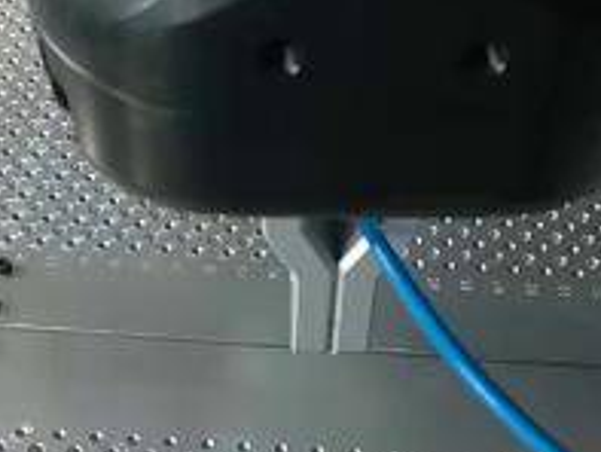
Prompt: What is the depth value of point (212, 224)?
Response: 603 millimeters.

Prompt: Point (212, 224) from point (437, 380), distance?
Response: 180 millimeters.

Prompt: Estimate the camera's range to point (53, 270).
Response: 567 millimeters.

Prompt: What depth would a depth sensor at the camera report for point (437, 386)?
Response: 522 millimeters.

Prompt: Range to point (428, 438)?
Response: 498 millimeters.

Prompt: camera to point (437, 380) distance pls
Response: 525 millimeters.

